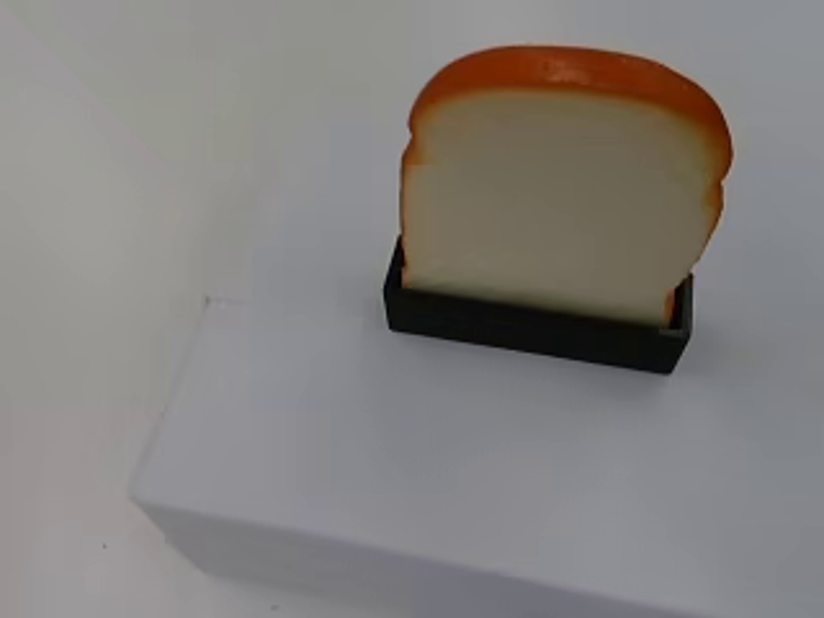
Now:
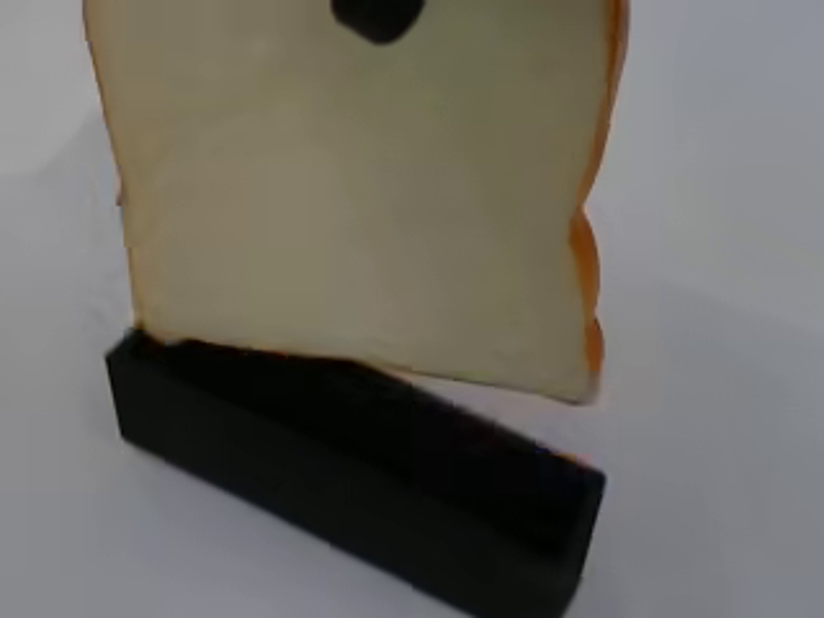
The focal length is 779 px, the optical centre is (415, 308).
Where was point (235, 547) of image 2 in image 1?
[475, 375]
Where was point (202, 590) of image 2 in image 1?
[467, 402]
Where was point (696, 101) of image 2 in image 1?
[663, 19]
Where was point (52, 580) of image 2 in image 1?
[376, 418]
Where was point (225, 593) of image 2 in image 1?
[481, 400]
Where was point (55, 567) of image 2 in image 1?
[375, 411]
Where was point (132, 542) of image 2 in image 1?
[413, 388]
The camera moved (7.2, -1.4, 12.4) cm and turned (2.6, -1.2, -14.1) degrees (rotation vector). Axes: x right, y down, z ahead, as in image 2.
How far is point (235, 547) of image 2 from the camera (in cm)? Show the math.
Match in image 1: (475, 375)
Lens distortion: small
With the camera's turn undone = (475, 375) rotated by (-2.6, 1.2, 14.1) degrees = (469, 425)
Disparity in x = 469 - 235 = 234 px
Pixels from centre = 469 - 415 = 54 px
Depth = (focal length * move right - pixels from centre * move ahead) / disparity = (779 * 7.2 - 54 * 12.4) / 234 = (5608.8 - 669.6) / 234 = 4939.2 / 234 = 21.1 cm
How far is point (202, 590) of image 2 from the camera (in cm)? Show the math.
Match in image 1: (467, 402)
Lens distortion: small
With the camera's turn undone = (467, 402) rotated by (-2.6, 1.2, 14.1) degrees = (455, 450)
Disparity in x = 455 - 202 = 253 px
Pixels from centre = 455 - 415 = 40 px
Depth = (focal length * move right - pixels from centre * move ahead) / disparity = (779 * 7.2 - 40 * 12.4) / 253 = (5608.8 - 496) / 253 = 5112.8 / 253 = 20.2 cm
